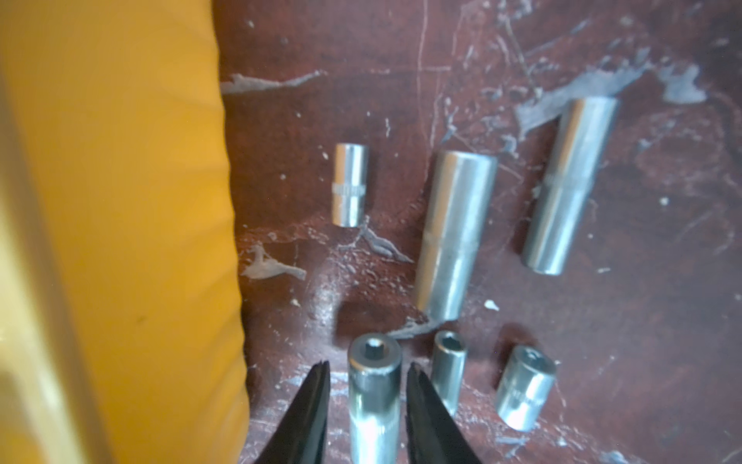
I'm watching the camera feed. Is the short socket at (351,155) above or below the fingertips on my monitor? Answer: Above.
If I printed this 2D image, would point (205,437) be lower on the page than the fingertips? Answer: Yes.
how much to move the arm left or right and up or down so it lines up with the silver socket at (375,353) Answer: Right: 3 millimetres / up: 6 millimetres.
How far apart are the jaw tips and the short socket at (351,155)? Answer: 73 millimetres.
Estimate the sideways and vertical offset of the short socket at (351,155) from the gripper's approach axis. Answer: Left: 5 millimetres / up: 71 millimetres.
